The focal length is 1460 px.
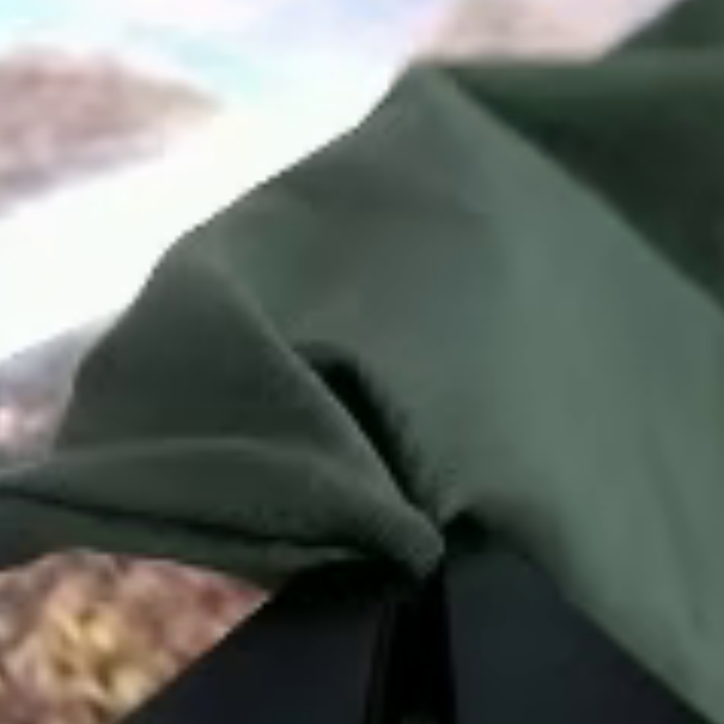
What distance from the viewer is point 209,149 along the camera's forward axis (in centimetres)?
42.8

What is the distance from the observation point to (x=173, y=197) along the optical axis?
16.59 inches

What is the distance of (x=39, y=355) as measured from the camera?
0.399m

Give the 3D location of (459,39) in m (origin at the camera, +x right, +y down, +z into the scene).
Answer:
(0.031, -0.103, 0.465)

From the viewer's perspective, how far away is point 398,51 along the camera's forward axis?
0.456 metres

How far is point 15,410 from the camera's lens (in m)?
0.394

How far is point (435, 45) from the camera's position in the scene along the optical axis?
46.1 cm

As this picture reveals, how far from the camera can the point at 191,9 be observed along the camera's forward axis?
0.436 meters

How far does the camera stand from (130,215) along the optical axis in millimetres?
416

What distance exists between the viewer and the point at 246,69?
0.437m
